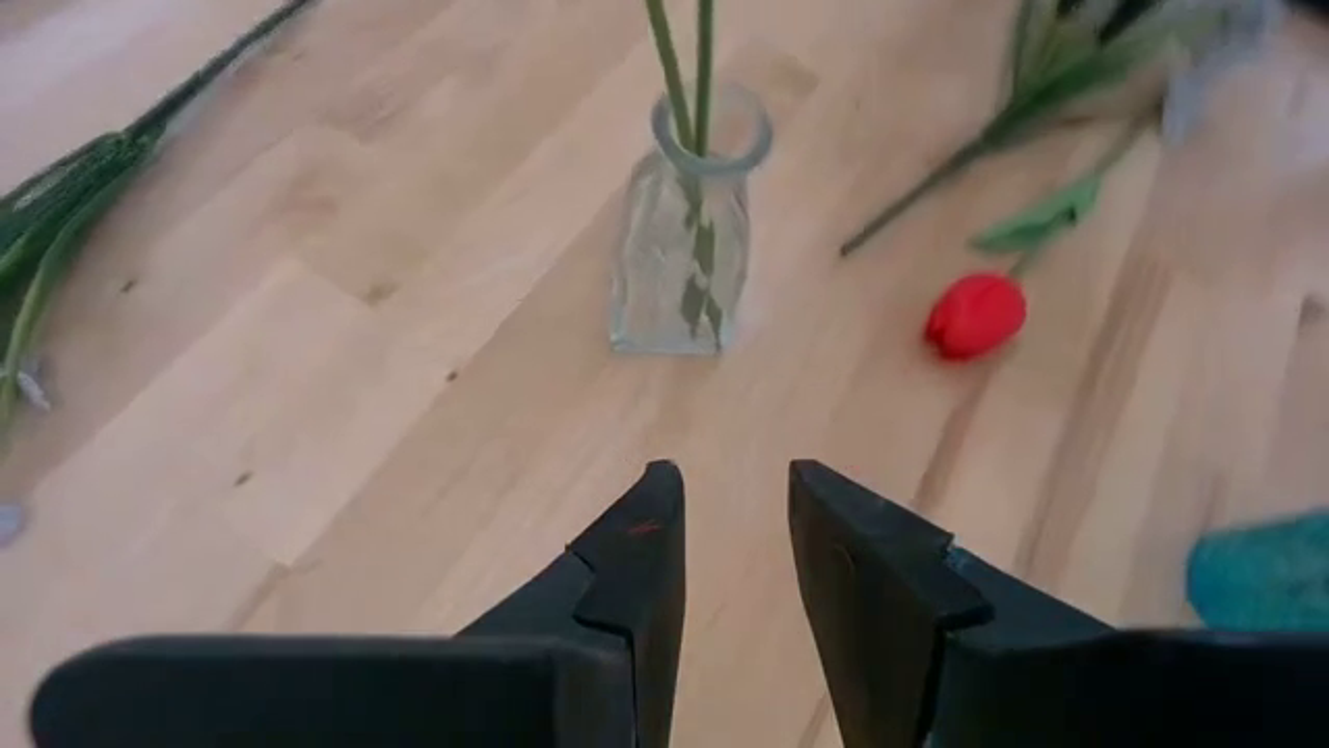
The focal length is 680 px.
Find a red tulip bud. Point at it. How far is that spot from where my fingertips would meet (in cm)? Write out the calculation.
Where the fingertips would meet: at (732, 499), depth ≈ 11.0 cm
Red tulip bud: at (977, 321), depth ≈ 29.8 cm
Ahead = object depth - fingertip depth = 29.8 - 11.0 = 18.8 cm
Right of the fingertips ≈ 12.6 cm
Down from the fingertips ≈ -4.6 cm
Distance = sqrt(ahead^2 + right^2 + down^2) = sqrt(18.8^2 + 12.6^2 + (-4.6)^2) = 23.1 cm
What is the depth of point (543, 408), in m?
0.283
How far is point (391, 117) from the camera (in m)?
0.329
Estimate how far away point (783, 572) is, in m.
0.271
